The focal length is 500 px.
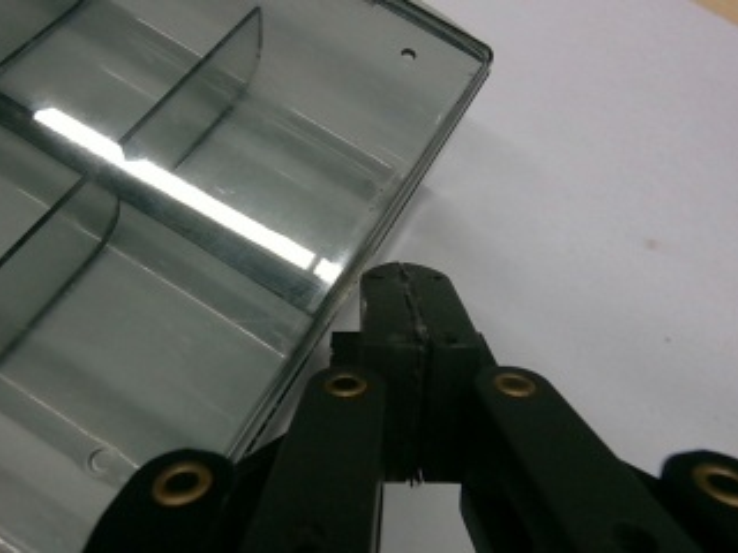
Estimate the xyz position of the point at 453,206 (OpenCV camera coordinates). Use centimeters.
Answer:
(2.6, -2.2, 15.4)

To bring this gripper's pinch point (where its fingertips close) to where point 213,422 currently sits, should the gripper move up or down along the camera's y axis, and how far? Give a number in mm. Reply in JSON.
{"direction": "down", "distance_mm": 23}

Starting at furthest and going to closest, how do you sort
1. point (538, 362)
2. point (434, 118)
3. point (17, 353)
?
point (434, 118), point (538, 362), point (17, 353)

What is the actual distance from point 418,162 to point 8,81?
0.124m

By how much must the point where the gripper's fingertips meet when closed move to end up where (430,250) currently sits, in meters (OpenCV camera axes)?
(0.012, -0.014, 0.035)

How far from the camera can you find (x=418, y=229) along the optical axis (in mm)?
149

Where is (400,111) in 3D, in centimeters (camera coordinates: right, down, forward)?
(1.0, -5.4, 16.4)

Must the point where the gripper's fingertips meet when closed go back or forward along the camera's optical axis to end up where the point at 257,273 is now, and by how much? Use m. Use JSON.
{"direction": "forward", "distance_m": 0.024}

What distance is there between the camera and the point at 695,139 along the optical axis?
0.603 ft

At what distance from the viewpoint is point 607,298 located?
0.152m

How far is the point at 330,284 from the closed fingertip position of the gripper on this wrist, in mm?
20

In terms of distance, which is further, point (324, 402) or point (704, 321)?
point (704, 321)

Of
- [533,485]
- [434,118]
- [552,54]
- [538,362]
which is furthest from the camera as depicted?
[552,54]

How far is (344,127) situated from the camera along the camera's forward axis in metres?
0.158

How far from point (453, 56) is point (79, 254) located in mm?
137

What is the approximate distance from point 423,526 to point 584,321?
0.243 ft

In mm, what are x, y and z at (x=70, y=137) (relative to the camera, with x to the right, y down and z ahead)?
(-85, -40, 140)

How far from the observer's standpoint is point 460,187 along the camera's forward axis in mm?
157

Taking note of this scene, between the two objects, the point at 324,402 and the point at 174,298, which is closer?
the point at 324,402

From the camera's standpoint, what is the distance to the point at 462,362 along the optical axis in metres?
0.079

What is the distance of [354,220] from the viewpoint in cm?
14.7

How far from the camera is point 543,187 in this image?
0.163 metres

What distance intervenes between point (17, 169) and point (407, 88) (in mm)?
119

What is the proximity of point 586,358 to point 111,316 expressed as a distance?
129 millimetres

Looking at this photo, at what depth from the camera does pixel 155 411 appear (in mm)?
111

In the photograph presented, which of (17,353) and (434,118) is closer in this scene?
(17,353)

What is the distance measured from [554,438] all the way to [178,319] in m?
0.099
